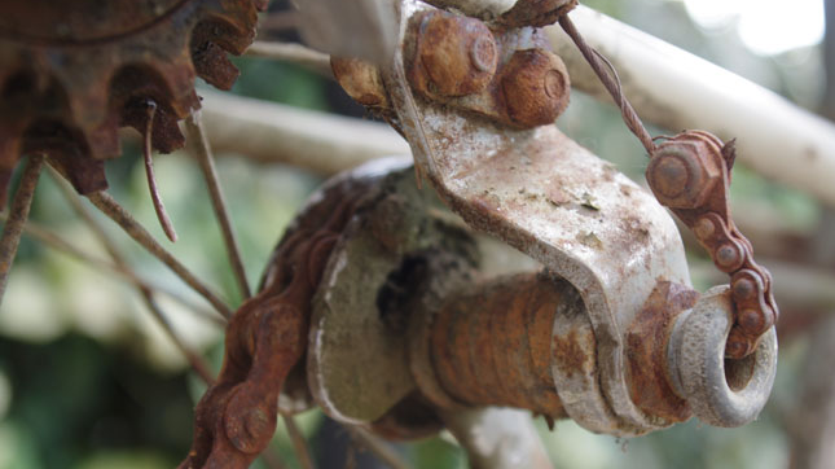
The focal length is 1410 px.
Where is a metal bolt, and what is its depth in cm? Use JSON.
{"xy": [455, 56], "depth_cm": 20.8}
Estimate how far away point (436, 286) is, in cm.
25.2
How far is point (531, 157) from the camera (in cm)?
22.3
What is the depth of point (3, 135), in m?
0.18
